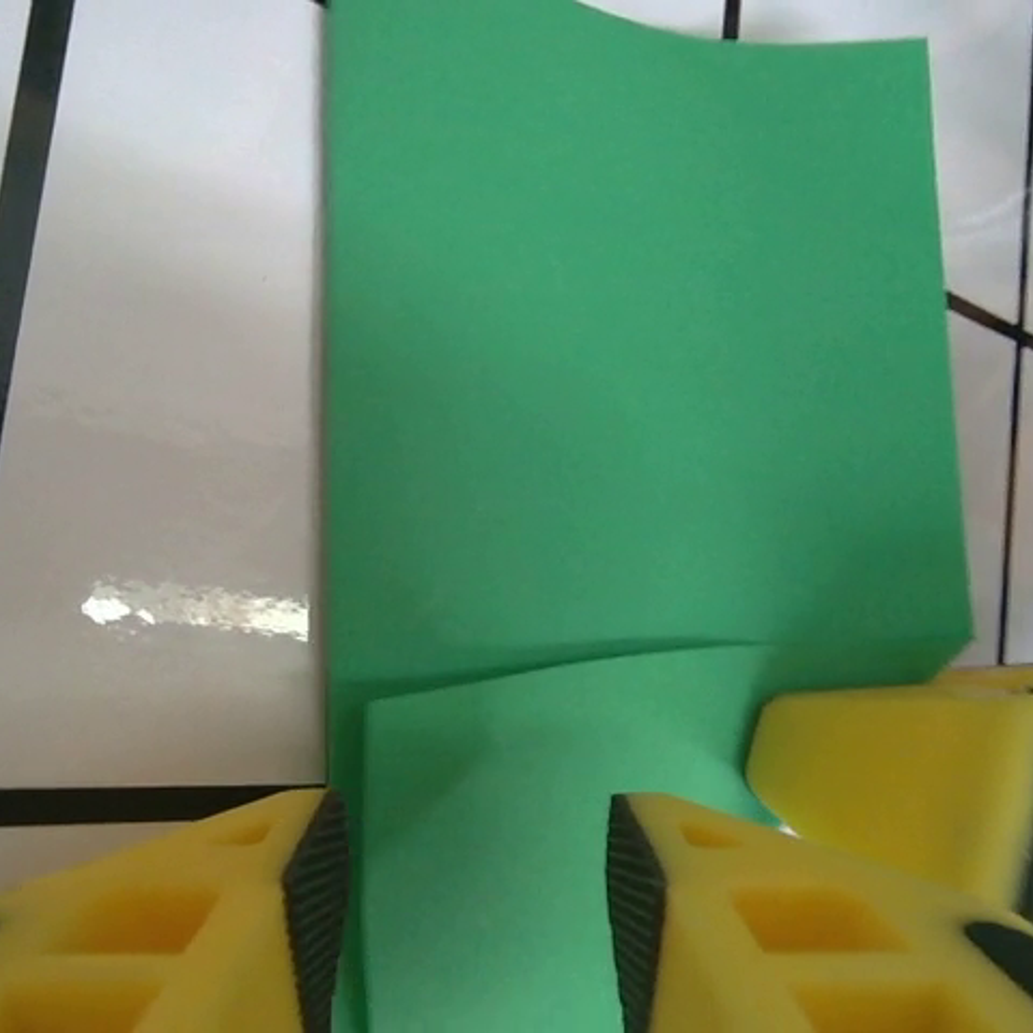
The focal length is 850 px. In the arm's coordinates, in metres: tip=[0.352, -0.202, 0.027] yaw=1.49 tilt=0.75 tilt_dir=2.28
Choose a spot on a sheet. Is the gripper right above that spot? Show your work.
Sheet: pixel (642, 366)
Spot straight below the gripper: (401, 794)
Error right in the image ~ 0.040 m
Error up in the image ~ 0.059 m
Image right, in the arm's axes = (cos(yaw), sin(yaw)) = (cos(1.49), sin(1.49)) = (0.081, 0.997)
Image up, in the arm's axes = (-sin(yaw), cos(yaw)) = (-0.997, 0.081)
Move = error right * image right + error up * image up = 0.040 * (0.081, 0.997) + 0.059 * (-0.997, 0.081) = (-0.056, 0.045) m
New position = tip + move = (0.352, -0.202) + (-0.056, 0.045) = (0.296, -0.157) m
Distance to move = sqrt((-0.056)**2 + 0.045**2) = 0.072 m
Lined up (within 0.02 m)? 0.072 >= 0.02, so no
